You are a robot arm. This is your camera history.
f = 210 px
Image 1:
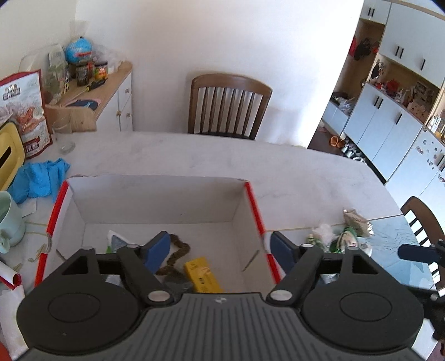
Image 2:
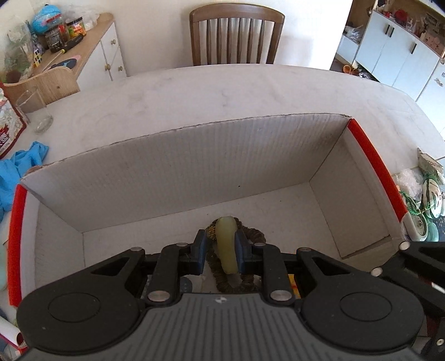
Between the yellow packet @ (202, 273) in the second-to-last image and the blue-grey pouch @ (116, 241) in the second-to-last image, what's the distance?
12.5cm
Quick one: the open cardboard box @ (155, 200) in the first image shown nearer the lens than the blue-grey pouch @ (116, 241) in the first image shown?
no
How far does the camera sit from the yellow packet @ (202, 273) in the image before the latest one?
26.8cm
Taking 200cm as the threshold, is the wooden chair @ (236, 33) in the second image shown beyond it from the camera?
no
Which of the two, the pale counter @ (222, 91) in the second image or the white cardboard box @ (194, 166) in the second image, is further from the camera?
the pale counter
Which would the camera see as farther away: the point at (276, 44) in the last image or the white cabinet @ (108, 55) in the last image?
the point at (276, 44) in the last image
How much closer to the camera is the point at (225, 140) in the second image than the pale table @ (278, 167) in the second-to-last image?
39.1cm
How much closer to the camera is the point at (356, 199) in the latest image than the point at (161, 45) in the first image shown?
69.7cm
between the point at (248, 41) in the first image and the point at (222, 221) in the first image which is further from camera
the point at (248, 41) in the first image
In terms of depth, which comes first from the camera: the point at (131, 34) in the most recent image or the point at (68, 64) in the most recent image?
the point at (68, 64) in the most recent image
